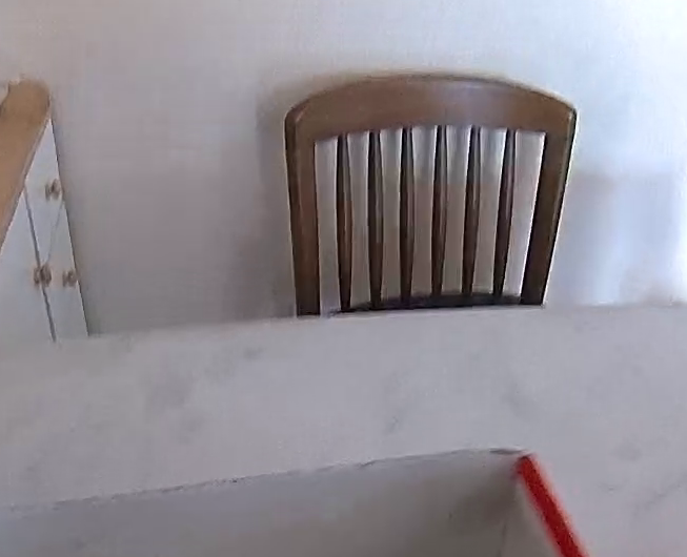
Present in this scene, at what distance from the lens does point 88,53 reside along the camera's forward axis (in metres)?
1.072

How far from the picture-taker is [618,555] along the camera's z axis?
0.400 m

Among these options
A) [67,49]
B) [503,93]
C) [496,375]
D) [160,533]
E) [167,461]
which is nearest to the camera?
[160,533]

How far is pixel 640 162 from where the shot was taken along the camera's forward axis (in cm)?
135.8

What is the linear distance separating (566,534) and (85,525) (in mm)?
183

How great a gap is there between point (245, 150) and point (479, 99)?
1.179 feet

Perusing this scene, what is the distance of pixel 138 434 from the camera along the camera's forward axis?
478mm

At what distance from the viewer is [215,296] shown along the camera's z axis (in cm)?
129.9

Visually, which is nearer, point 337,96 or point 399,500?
point 399,500

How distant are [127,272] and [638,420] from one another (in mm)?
925

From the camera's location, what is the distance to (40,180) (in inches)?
36.67

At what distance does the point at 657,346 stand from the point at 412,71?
726 millimetres

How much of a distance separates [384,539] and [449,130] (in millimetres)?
958

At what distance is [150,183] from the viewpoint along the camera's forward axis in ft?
3.888

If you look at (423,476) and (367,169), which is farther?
(367,169)

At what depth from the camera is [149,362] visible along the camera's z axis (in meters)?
0.548

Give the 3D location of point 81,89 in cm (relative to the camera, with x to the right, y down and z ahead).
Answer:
(-37.2, -28.9, 109.4)

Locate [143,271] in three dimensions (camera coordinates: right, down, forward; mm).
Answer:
(-320, -16, 1249)

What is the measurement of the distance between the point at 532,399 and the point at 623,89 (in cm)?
94.0

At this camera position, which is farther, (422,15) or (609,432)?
(422,15)

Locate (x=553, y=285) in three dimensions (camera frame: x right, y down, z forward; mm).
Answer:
(391, 3, 1441)

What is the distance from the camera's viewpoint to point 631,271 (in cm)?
146.9

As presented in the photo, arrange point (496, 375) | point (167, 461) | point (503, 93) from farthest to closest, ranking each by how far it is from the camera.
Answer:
point (503, 93), point (496, 375), point (167, 461)
